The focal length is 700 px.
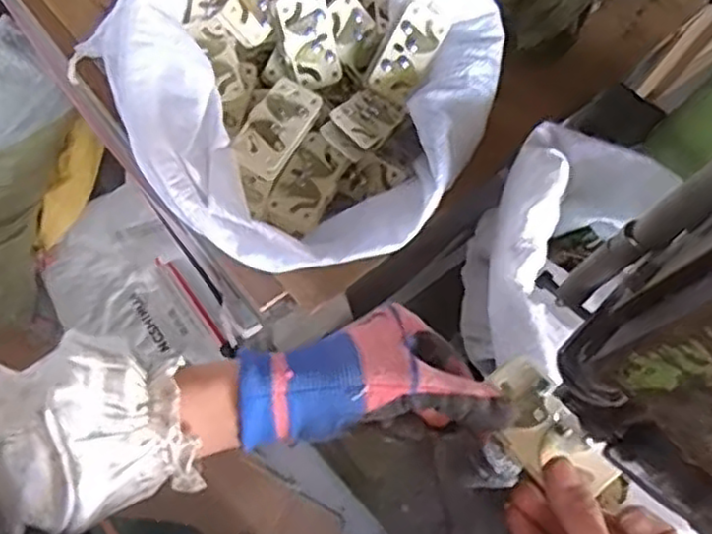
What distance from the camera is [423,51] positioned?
0.589m

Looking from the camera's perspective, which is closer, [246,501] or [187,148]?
[187,148]

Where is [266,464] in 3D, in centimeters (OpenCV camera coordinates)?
(-17.9, 38.6, 137.2)

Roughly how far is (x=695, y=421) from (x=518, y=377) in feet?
0.661

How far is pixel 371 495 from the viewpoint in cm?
133.0

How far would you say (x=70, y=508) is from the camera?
347 mm

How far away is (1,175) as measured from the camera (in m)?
1.133

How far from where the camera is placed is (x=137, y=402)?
363mm

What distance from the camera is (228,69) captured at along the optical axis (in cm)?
56.6

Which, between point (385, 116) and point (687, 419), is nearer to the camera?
point (687, 419)

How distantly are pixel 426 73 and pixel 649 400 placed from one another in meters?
0.427

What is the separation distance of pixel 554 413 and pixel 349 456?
101.5 cm

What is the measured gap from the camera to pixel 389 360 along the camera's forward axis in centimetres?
37.9

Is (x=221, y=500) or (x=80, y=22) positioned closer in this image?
(x=80, y=22)

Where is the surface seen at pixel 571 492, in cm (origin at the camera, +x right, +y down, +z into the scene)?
(10.7, 11.3, 37.3)

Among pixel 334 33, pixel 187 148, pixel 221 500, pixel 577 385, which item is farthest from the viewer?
pixel 221 500

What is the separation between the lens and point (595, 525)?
0.358 meters

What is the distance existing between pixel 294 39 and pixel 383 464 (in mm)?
959

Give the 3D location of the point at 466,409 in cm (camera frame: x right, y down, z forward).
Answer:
(5.7, 7.5, 38.0)

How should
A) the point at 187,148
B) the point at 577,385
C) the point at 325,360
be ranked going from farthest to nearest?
the point at 187,148 > the point at 325,360 > the point at 577,385

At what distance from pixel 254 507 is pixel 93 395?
1080 mm

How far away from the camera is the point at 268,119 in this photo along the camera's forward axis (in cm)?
54.5

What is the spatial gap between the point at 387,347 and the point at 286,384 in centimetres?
5.8
